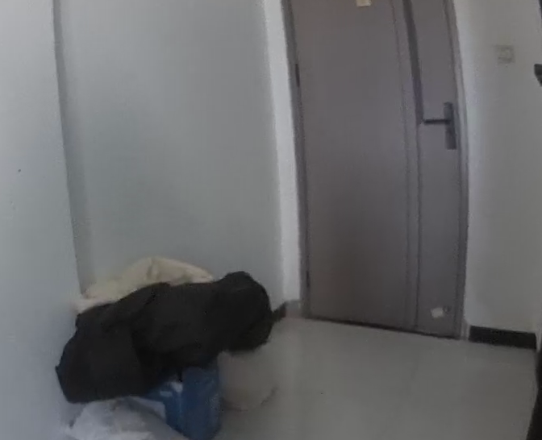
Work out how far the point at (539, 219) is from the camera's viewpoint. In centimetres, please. Around 206.3 centimetres.
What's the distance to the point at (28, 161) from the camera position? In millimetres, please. The point at (28, 161) sits about 1129 millimetres away.
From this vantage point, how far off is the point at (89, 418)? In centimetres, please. Depth: 116.4 centimetres.
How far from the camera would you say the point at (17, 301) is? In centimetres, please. Its depth is about 107.9 centimetres.
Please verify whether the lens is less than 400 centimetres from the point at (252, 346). yes
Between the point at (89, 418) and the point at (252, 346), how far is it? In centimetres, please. Roughly 55.5 centimetres.
